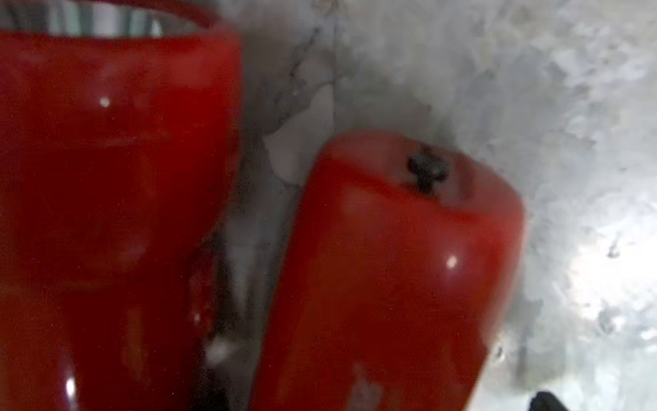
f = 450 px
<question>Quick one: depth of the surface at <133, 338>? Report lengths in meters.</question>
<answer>0.075 m</answer>
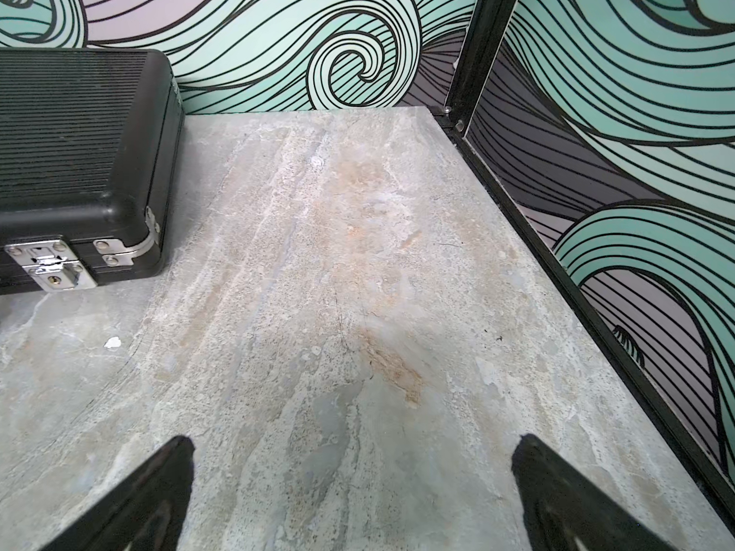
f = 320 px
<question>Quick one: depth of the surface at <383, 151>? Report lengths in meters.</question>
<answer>0.354 m</answer>
